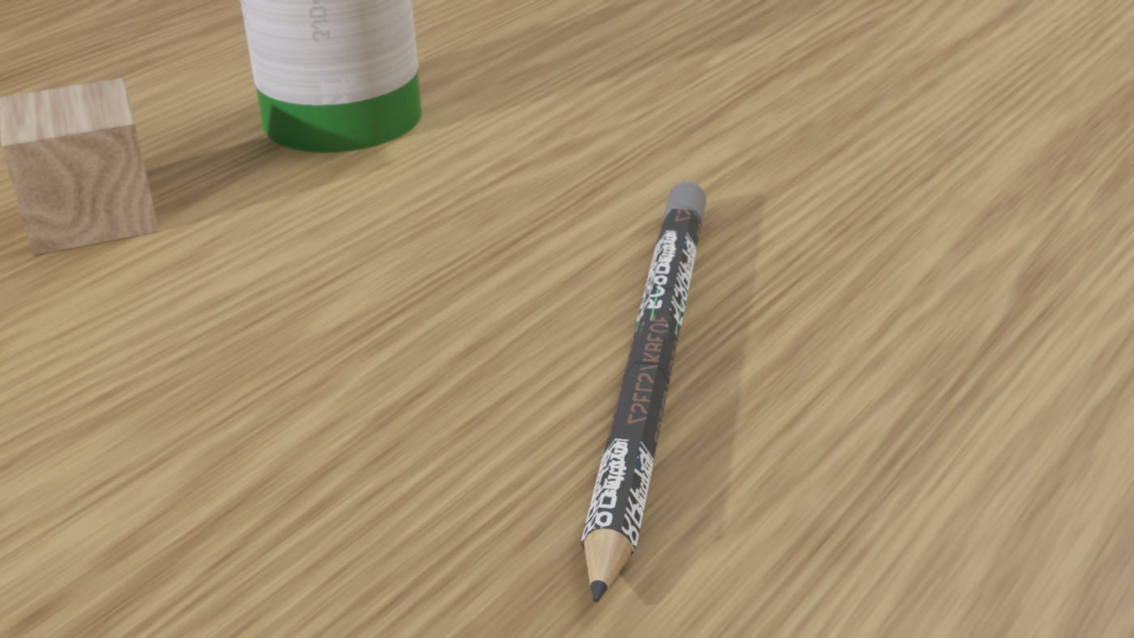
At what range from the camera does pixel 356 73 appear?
1.228 ft

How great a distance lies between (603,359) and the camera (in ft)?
0.961

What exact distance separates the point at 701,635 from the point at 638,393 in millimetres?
58

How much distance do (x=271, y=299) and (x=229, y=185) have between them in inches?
2.57

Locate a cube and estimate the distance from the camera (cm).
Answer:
[76, 166], 33.2 cm

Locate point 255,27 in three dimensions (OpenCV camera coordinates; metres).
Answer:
(-0.087, -0.081, 0.373)

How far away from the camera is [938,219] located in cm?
34.1

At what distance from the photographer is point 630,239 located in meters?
0.338

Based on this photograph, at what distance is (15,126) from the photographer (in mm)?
331

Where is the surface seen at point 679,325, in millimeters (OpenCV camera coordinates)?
(25, 2, 293)

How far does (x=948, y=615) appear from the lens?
8.90 inches

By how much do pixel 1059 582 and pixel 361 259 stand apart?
181 mm

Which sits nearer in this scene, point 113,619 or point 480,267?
point 113,619

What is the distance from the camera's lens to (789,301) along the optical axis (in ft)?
1.019

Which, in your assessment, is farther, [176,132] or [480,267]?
[176,132]

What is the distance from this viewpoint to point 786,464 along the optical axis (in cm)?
26.1

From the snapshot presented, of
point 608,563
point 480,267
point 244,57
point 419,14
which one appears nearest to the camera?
point 608,563

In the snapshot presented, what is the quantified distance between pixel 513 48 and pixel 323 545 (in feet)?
0.800
